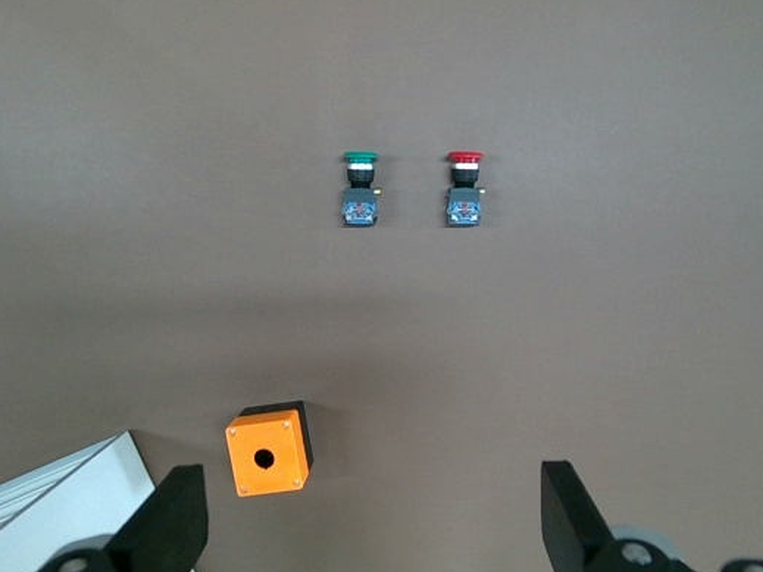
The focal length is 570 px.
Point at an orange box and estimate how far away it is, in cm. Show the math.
Location: (266, 440)
Endpoints: (230, 455), (310, 443)
Apparent size = √((310 - 230)² + (455 - 443)²) = 81 px
Real size ≈ 8.5 cm
Depth = focal length · real size / apparent size = 570 · 8.5 / 81 = 59.8 cm
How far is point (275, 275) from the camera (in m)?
0.644
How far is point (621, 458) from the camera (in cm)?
65.7
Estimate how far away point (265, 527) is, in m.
0.678
